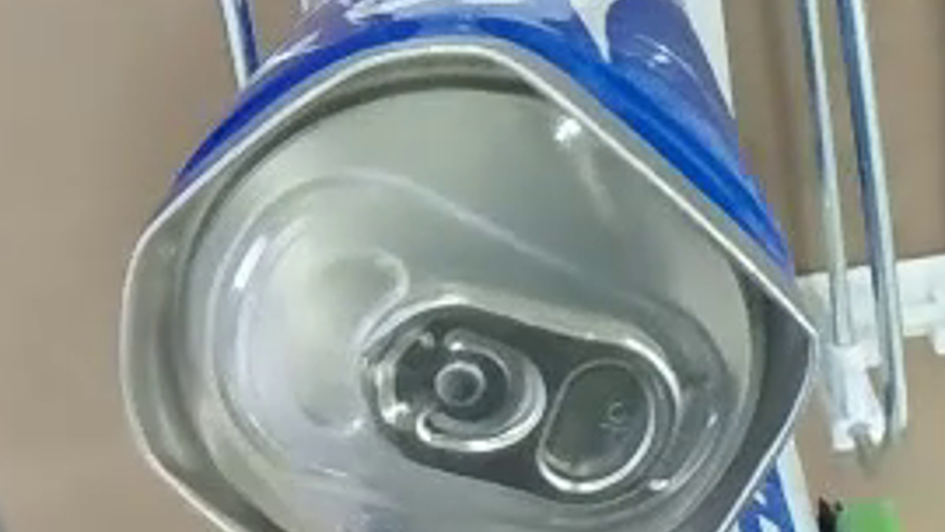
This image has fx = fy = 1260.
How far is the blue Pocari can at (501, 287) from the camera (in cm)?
9.6
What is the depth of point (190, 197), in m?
0.087
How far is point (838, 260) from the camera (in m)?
0.237
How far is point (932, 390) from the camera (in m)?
0.260
